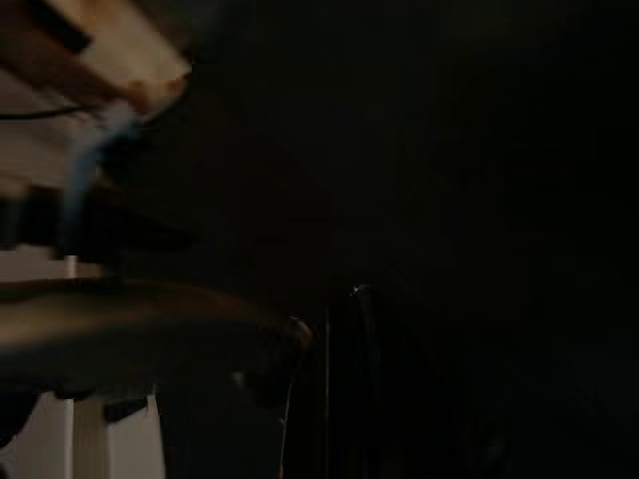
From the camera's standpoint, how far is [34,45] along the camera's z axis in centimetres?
93.2
